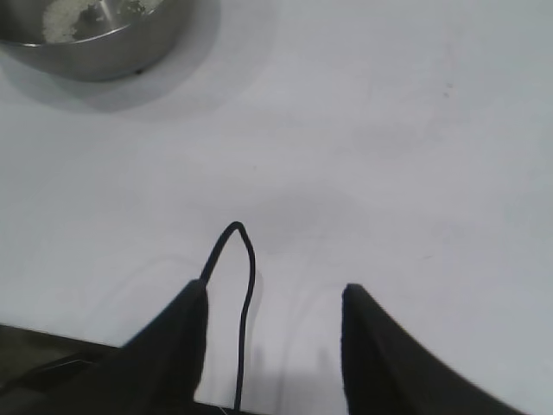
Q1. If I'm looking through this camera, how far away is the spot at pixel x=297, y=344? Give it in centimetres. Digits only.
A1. 26.9

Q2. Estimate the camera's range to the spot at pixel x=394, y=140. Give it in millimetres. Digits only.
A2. 327

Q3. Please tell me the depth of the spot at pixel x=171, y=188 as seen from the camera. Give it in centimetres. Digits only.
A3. 31.0

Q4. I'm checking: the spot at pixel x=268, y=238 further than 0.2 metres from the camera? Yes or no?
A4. yes

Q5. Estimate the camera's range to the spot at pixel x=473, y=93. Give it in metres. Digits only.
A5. 0.345

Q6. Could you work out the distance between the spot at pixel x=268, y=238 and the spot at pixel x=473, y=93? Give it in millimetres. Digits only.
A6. 196

